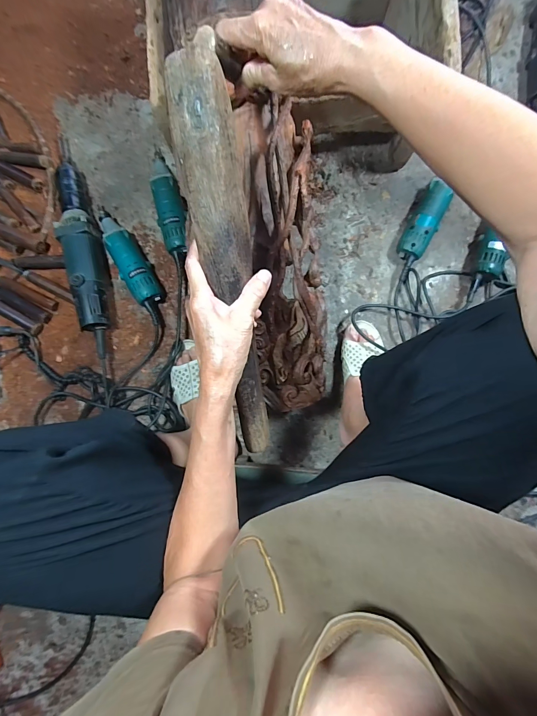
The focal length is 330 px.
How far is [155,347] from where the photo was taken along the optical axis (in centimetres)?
65.3

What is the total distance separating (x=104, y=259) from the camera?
654 millimetres

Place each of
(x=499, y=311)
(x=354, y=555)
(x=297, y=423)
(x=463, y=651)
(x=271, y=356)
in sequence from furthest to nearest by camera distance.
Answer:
(x=297, y=423)
(x=271, y=356)
(x=499, y=311)
(x=354, y=555)
(x=463, y=651)

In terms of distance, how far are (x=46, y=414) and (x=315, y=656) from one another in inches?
26.16

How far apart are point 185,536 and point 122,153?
0.739m

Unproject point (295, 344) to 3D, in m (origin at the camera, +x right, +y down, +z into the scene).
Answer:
(0.037, -0.019, 0.459)

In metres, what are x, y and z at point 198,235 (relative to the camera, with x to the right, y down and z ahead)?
(-0.066, -0.116, 0.313)

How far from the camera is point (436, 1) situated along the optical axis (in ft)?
1.480

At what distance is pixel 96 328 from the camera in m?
0.621

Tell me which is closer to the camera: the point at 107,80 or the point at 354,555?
the point at 354,555

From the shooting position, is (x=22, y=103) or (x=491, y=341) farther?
(x=22, y=103)

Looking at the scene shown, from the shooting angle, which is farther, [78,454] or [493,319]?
[78,454]

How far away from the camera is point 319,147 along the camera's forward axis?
68.4cm

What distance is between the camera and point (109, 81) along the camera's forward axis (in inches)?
27.60

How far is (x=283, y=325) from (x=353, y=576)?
1.002ft

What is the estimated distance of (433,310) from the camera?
0.660 m

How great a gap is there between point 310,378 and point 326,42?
1.189ft

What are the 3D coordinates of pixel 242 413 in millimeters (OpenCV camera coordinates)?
(-30, 66, 388)

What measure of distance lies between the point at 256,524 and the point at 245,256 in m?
0.253

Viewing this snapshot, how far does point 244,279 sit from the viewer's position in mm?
331

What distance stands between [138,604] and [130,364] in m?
0.432

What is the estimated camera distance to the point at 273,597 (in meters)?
0.232

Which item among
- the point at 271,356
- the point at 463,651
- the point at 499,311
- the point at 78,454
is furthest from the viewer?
the point at 271,356
